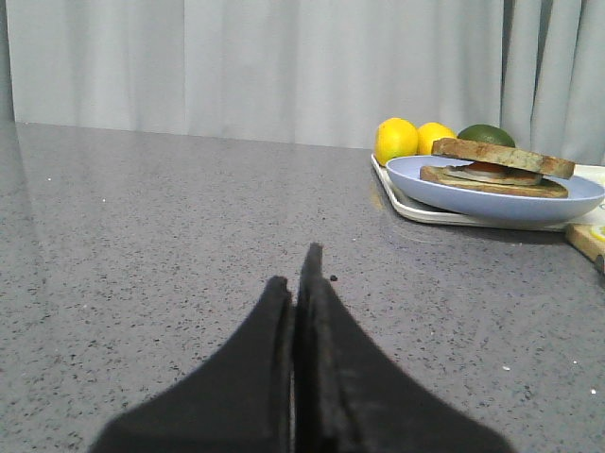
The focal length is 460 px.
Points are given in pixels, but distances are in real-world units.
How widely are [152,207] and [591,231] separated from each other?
409mm

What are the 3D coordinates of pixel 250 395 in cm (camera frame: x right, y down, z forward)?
(-0.7, 2.7, 6.6)

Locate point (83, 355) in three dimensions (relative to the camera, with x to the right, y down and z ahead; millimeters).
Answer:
(-116, 79, 247)

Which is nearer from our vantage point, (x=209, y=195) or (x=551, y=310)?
(x=551, y=310)

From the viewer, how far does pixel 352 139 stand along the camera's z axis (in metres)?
0.786

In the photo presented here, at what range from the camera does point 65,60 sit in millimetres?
747

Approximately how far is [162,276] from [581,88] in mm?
735

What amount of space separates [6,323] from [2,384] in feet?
0.182

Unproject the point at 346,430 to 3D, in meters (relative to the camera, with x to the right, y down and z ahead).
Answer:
(0.006, 0.030, 0.062)

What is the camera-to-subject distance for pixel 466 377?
9.88 inches

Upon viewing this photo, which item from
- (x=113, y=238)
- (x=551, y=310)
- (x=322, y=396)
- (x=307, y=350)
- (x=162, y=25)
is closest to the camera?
(x=322, y=396)

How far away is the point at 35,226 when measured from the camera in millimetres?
396

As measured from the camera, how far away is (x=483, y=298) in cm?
33.1

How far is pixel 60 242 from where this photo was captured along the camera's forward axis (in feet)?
1.220

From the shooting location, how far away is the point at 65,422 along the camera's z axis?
0.671ft

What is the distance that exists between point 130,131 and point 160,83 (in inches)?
3.84

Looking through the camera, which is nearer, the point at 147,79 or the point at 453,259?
the point at 453,259

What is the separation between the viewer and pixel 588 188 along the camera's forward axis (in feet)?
1.658

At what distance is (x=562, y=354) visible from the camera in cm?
27.6

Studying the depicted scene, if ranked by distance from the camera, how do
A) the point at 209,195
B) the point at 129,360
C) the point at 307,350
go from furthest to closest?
the point at 209,195 → the point at 129,360 → the point at 307,350

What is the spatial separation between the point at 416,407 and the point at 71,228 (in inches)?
15.53

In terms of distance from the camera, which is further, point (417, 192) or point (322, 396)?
point (417, 192)

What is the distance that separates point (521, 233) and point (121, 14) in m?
0.646
